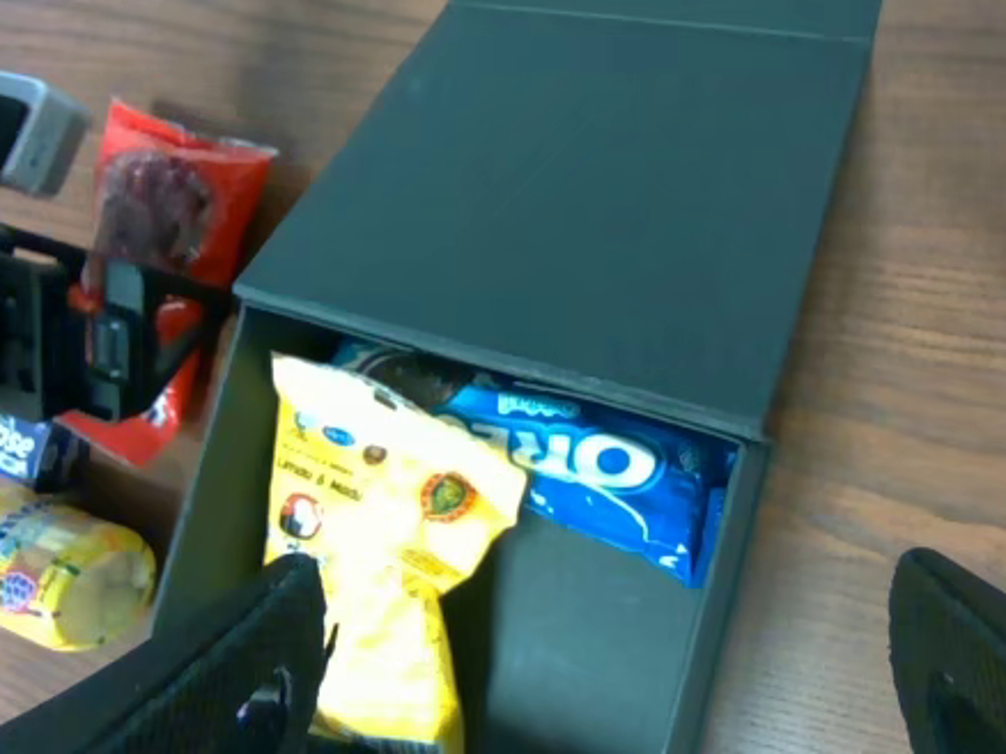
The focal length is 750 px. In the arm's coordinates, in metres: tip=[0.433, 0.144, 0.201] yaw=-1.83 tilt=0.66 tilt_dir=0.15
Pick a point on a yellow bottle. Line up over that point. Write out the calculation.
Yellow bottle: pixel (35, 566)
Where the gripper would land: (748, 520)
Offset right in the image ≈ -0.307 m
Offset up in the image ≈ -0.027 m
Image right, in the arm's axes = (cos(yaw), sin(yaw)) = (cos(-1.83), sin(-1.83)) = (-0.256, -0.967)
Image up, in the arm's axes = (-sin(yaw), cos(yaw)) = (0.967, -0.256)
Move = offset right · image right + offset up · image up = -0.307 · (-0.256, -0.967) + (-0.027) · (0.967, -0.256) = (0.052, 0.304) m
New position = tip + move = (0.433, 0.144) + (0.052, 0.304) = (0.485, 0.448) m
Distance to move = √(0.052² + 0.304²) = 0.308 m
Lined up already (within 0.02 m)? 0.308 ≥ 0.02, so no
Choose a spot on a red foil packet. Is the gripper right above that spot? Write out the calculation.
Red foil packet: pixel (178, 178)
Where the gripper would land: (748, 520)
Offset right in the image ≈ -0.274 m
Offset up in the image ≈ 0.158 m
Image right, in the arm's axes = (cos(yaw), sin(yaw)) = (cos(-1.83), sin(-1.83)) = (-0.256, -0.967)
Image up, in the arm's axes = (-sin(yaw), cos(yaw)) = (0.967, -0.256)
Move = offset right · image right + offset up · image up = -0.274 · (-0.256, -0.967) + 0.158 · (0.967, -0.256) = (0.223, 0.225) m
New position = tip + move = (0.433, 0.144) + (0.223, 0.225) = (0.656, 0.369) m
Distance to move = √(0.223² + 0.225²) = 0.317 m
Lined up (within 0.02 m)? 0.317 ≥ 0.02, so no
